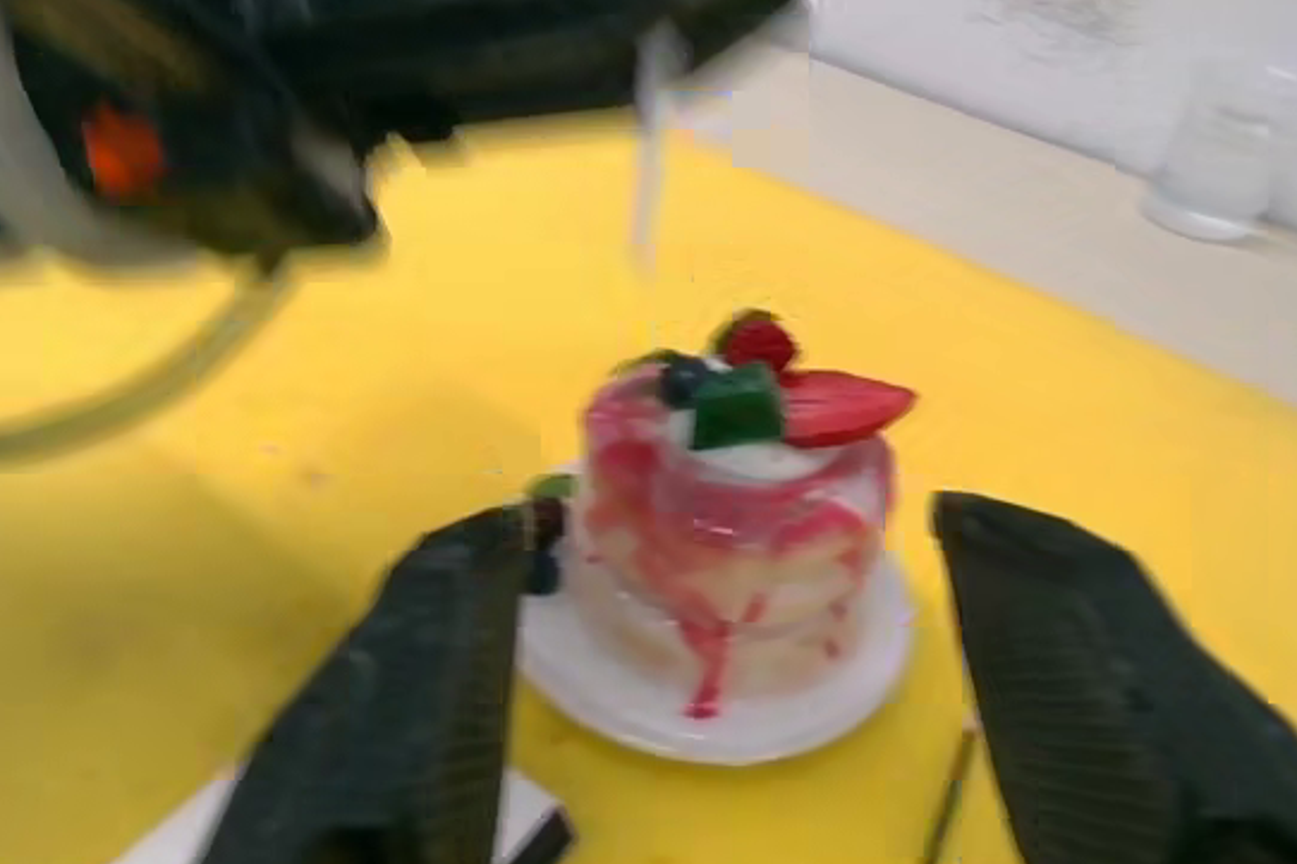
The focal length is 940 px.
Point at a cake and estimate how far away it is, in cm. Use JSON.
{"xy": [733, 501], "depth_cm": 21.2}
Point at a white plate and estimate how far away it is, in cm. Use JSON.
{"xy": [611, 697], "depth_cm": 23.3}
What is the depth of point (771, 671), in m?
0.23
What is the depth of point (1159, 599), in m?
0.07
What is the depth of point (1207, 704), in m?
0.06
